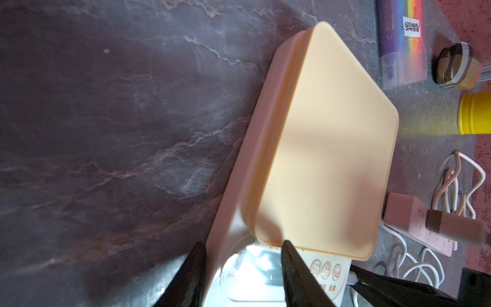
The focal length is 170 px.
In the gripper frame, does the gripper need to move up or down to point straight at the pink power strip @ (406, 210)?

down

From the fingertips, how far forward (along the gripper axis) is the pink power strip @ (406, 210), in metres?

approx. 0.097 metres

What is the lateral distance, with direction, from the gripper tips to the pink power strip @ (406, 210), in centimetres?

20.2 centimetres to the right

